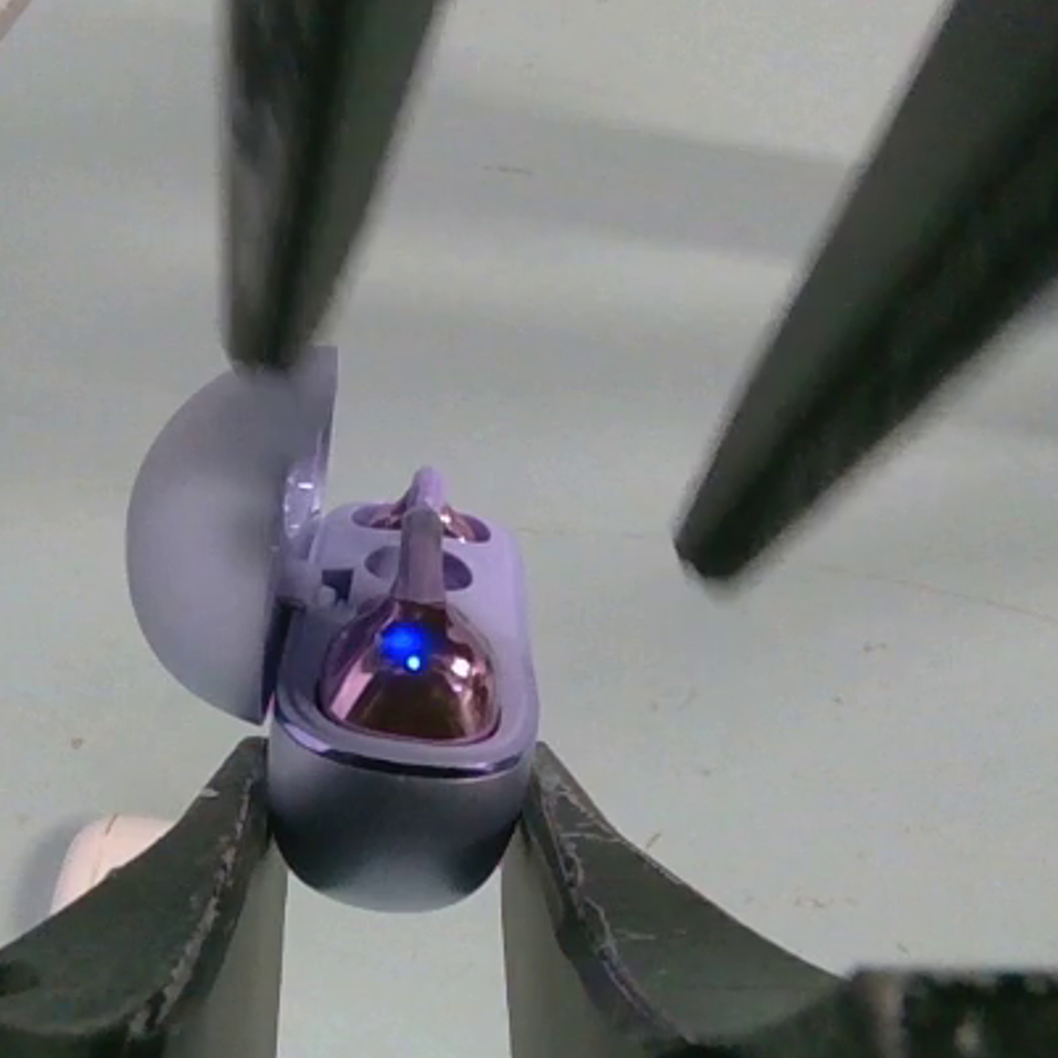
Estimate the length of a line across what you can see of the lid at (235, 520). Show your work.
True size ~ 1.8 cm
Endpoints: (134, 493), (307, 540)
Size in the image = sqrt((307 - 134)**2 + (540 - 493)**2) = 179 px
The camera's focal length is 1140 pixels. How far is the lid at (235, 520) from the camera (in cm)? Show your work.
Depth = focal length * true size / size in the image = 1140 * 1.8 / 179 = 11.5 cm
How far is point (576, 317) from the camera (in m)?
0.501
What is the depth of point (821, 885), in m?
0.373
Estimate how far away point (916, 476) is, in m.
0.445
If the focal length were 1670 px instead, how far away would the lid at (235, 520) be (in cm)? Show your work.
Depth = focal length * true size / size in the image = 1670 * 1.8 / 179 = 16.8 cm
